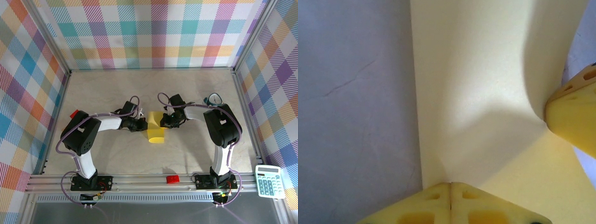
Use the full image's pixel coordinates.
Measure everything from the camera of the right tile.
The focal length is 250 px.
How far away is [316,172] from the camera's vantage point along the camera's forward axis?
66 millimetres

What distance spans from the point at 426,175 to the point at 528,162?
2.41 inches

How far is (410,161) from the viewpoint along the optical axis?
8.4 centimetres

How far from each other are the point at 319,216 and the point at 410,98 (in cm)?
4.1

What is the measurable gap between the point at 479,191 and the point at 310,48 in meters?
0.065

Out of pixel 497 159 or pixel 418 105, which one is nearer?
pixel 418 105

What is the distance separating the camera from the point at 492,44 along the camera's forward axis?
3.83 inches

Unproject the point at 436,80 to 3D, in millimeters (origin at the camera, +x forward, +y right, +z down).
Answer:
(84, -3, -11)

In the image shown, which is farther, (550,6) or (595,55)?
(595,55)

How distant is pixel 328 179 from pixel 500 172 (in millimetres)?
73

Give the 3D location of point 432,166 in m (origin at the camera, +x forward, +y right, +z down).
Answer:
(0.089, -0.005, 0.019)

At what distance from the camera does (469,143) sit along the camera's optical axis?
0.098m

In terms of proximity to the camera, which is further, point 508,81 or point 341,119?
point 508,81

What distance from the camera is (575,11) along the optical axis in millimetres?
133

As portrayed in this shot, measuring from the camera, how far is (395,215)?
70mm

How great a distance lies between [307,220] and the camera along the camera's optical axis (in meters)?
0.067

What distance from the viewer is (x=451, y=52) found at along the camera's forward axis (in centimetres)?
8.6
